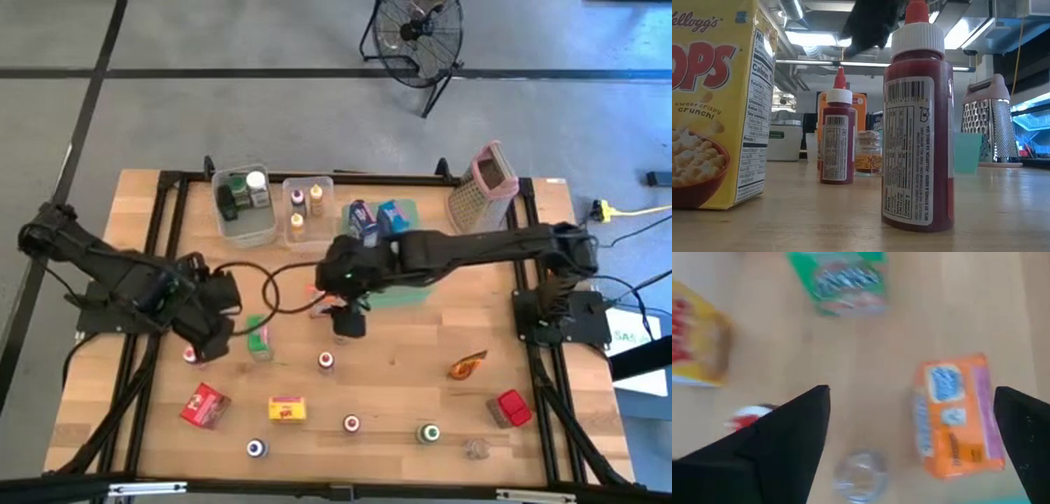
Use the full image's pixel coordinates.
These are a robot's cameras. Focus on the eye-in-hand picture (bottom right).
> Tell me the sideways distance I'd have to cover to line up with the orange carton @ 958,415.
right by 0.030 meters
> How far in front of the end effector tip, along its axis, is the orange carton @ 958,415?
0.052 meters
